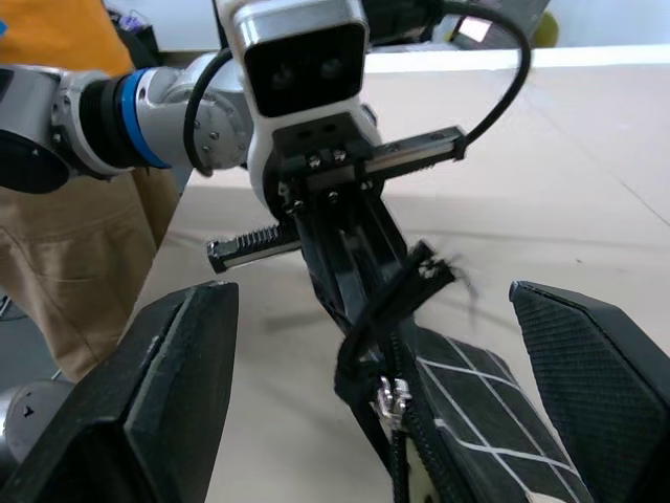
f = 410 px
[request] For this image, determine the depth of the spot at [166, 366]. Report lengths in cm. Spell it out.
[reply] Six centimetres.
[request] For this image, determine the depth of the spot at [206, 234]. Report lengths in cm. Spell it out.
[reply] Thirty-one centimetres.
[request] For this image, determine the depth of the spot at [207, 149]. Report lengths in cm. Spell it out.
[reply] Twenty-four centimetres.
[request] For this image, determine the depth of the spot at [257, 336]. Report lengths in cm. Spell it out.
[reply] Twenty-three centimetres.
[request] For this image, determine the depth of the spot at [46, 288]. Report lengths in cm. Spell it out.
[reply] Fifty-eight centimetres.
